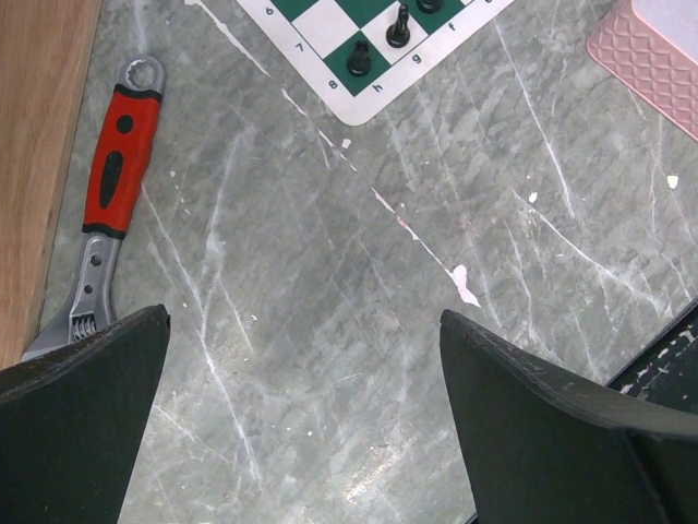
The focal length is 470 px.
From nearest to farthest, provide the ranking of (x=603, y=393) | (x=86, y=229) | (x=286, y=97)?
(x=603, y=393) < (x=86, y=229) < (x=286, y=97)

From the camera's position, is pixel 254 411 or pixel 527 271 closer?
pixel 254 411

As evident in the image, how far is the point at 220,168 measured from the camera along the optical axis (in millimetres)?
338

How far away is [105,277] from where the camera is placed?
0.32 metres

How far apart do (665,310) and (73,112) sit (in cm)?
45.2

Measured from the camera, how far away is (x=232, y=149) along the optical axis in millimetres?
340

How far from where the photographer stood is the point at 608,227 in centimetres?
35.6

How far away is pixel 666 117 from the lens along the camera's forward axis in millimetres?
365

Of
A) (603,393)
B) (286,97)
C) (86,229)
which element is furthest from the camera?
(286,97)

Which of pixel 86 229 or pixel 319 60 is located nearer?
pixel 86 229

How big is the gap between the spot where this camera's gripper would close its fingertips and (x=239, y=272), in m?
0.20

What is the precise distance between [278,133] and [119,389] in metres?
0.26

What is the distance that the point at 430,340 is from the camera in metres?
0.34

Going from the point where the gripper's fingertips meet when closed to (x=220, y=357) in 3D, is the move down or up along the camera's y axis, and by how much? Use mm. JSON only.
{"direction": "down", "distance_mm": 49}

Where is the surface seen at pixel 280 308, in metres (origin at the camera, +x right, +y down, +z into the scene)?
(-0.049, 0.033, 0.334)

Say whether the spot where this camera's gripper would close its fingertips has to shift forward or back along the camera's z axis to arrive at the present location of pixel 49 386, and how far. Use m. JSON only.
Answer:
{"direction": "back", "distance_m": 0.066}

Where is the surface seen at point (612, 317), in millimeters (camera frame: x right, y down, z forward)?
(190, 40, 351)

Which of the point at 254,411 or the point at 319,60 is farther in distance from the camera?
the point at 319,60

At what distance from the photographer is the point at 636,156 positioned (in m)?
0.36

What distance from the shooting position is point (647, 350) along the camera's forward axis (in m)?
0.35

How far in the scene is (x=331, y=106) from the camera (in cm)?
34.7

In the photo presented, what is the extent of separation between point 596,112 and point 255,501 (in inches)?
14.79

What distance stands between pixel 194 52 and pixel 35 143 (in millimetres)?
131

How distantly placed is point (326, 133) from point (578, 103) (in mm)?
191

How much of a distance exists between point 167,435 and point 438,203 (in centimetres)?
25.4

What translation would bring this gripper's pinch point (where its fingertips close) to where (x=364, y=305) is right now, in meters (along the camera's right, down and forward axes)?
(0.026, 0.012, 0.190)

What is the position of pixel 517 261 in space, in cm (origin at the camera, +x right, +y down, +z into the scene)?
(12.2, 0.0, 34.9)
